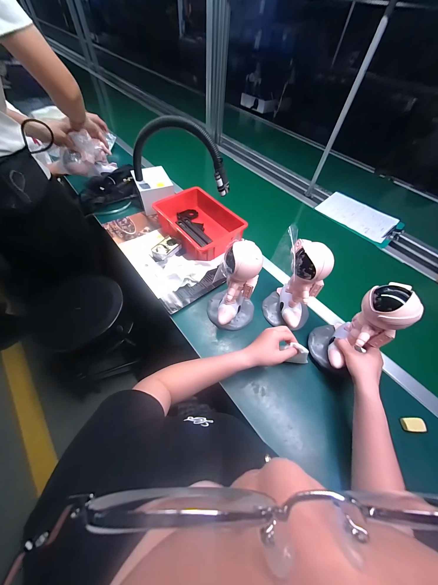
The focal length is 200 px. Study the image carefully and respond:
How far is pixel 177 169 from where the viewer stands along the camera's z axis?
1.256 metres

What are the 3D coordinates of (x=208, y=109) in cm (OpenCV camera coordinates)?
(-5.4, -95.0, 105.5)

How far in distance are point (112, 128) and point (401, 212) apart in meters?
2.569

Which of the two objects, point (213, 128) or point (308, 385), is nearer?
point (308, 385)

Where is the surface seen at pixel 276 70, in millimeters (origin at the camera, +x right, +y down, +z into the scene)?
(341, -1322, 1205)

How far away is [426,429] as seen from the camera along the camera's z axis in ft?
1.384

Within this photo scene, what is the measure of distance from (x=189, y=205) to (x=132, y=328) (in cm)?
55.1

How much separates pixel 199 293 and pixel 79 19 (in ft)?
7.511

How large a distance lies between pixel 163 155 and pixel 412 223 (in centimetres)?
140.1

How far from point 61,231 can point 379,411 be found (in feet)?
3.124

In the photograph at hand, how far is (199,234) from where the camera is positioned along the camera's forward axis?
630 mm

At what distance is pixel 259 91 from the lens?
50.94 inches

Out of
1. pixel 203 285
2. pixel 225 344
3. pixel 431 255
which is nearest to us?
pixel 225 344

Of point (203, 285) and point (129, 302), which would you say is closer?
point (203, 285)

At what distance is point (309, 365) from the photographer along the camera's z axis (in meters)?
0.502

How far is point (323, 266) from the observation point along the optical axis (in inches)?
16.41

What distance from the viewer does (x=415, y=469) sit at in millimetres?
401

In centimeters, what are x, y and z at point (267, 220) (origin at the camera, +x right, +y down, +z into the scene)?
(29.8, -44.1, 124.0)

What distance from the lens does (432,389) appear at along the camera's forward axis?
91.1 cm

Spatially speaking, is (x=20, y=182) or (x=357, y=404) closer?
(x=357, y=404)

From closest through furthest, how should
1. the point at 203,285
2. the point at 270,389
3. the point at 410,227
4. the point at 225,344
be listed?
the point at 270,389
the point at 225,344
the point at 203,285
the point at 410,227

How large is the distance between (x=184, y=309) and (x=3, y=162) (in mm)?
548

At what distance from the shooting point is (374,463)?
34.5cm
